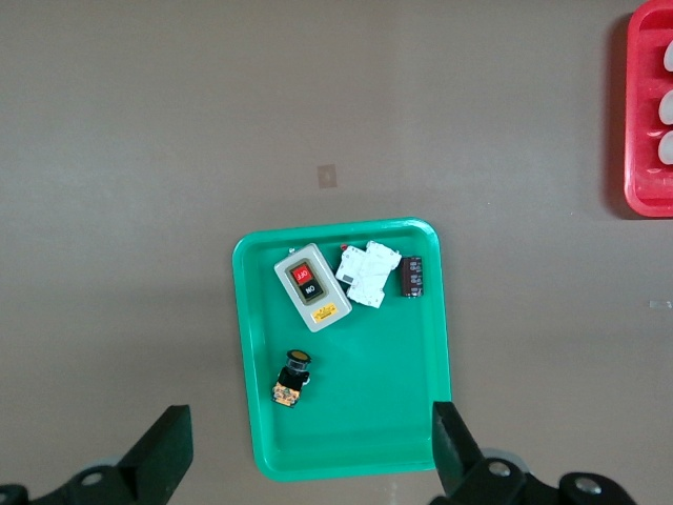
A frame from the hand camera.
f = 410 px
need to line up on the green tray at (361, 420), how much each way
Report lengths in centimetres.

3.9 centimetres to the right / 19.5 centimetres down

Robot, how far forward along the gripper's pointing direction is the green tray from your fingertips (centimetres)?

37.6 centimetres

